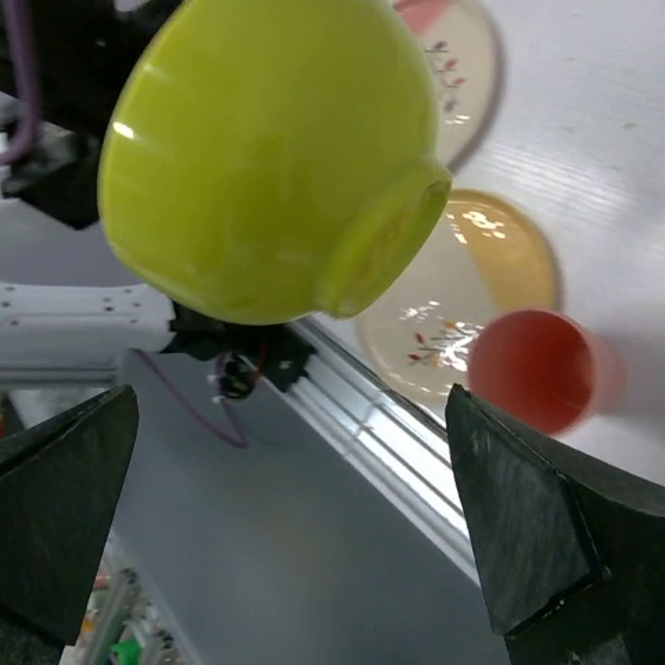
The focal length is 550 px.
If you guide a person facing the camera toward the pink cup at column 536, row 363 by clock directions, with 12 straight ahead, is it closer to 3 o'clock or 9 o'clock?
9 o'clock.
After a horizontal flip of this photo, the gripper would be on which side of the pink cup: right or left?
Right.
